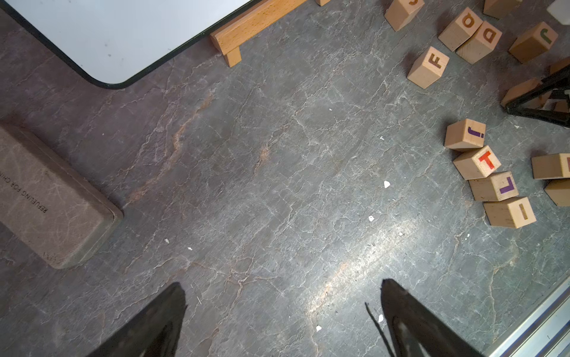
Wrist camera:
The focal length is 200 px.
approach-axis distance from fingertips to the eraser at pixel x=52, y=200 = 4.4 inches.
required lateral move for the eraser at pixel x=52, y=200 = Left.
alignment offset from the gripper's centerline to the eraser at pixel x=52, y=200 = 9.4 inches left; 1.0 inches down.
